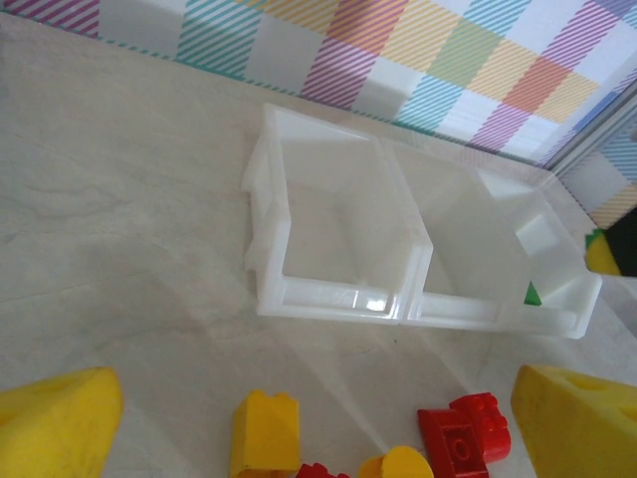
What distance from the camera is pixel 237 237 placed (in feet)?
1.108

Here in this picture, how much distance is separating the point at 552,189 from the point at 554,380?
0.786 metres

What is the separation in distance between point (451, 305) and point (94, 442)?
300 mm

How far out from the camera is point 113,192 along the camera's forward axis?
1.023ft

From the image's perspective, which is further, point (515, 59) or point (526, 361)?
point (515, 59)

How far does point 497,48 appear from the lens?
59.0cm

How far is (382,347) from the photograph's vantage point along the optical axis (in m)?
0.329

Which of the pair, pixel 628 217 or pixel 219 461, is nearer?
pixel 219 461

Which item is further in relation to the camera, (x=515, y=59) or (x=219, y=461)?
(x=515, y=59)

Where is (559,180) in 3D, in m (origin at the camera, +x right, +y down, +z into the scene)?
(0.529, -0.127, 0.829)

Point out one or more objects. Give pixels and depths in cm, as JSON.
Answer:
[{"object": "red lego", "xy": [462, 439], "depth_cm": 28.5}, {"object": "yellow lego", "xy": [264, 432], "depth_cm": 21.6}]

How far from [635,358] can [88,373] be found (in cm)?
61.7

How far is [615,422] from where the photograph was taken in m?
0.064

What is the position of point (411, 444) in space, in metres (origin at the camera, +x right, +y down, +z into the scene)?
(0.072, 0.149, 0.283)

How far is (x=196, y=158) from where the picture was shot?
1.239ft

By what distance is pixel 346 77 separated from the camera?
56.9 cm

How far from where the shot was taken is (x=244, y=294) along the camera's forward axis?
304 mm

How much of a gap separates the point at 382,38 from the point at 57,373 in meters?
0.533
